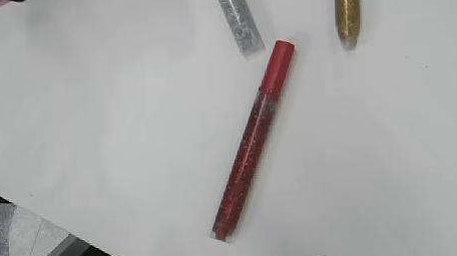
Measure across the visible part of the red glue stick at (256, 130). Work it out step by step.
True span ≈ 12.9 cm
Endpoints: (220, 239), (287, 42)
Apparent span = √((287 - 220)² + (239 - 42)²) = 208 px
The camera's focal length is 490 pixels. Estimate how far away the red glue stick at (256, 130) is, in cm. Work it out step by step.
Depth = focal length × true span / apparent span = 490 × 12.9 / 208 = 30.4 cm
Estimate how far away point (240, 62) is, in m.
0.319
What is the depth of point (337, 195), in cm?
30.2
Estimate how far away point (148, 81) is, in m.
0.340
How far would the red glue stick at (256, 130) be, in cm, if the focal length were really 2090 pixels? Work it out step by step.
Depth = focal length × true span / apparent span = 2090 × 12.9 / 208 = 129.6 cm
